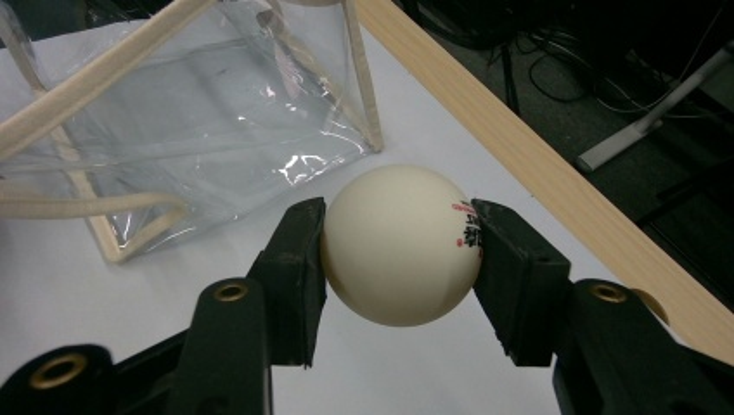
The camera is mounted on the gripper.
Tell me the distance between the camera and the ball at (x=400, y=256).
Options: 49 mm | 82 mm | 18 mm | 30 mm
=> 82 mm
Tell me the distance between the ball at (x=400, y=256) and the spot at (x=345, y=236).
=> 14 mm.
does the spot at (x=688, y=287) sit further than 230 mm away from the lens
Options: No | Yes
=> Yes
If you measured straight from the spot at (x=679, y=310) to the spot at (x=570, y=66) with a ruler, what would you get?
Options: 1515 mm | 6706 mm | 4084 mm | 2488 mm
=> 1515 mm
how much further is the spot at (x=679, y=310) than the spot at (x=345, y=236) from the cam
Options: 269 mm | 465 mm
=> 269 mm
